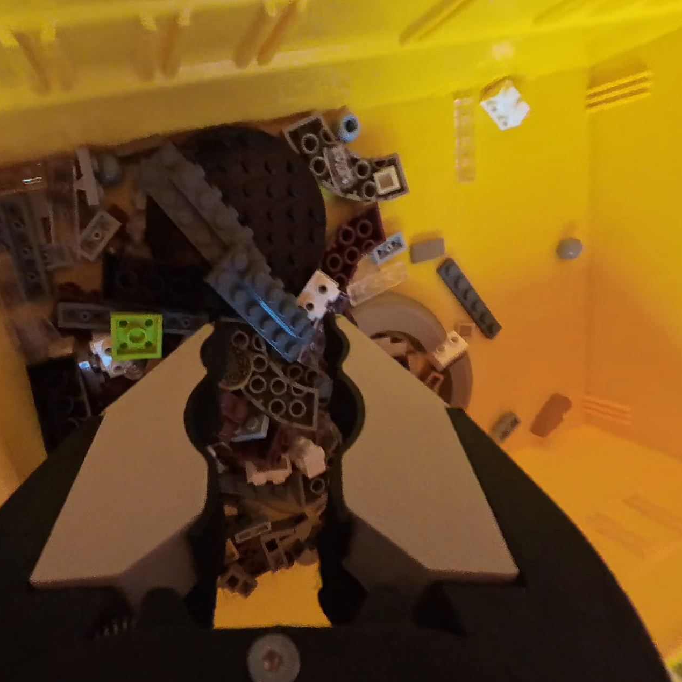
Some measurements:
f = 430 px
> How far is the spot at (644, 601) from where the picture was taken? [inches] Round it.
Roughly 7 in from the viewpoint.
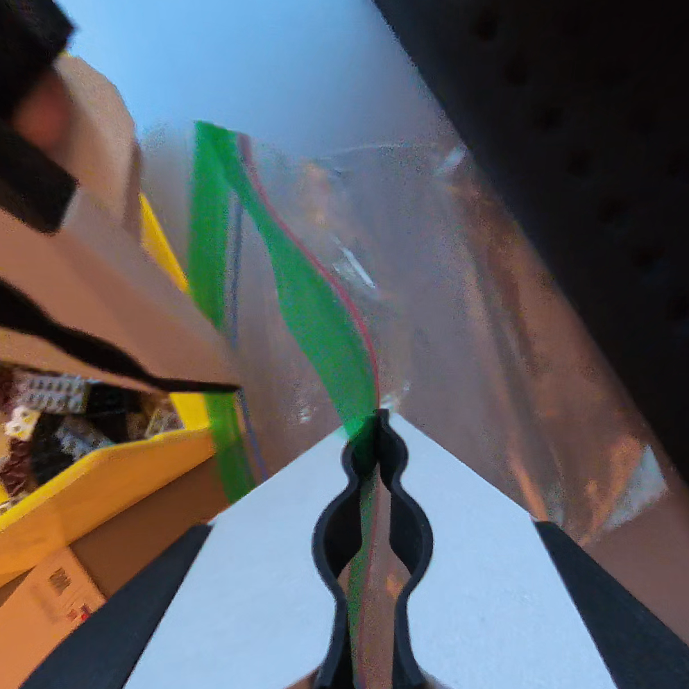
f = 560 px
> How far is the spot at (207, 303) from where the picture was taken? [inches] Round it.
Roughly 11 in from the viewpoint.
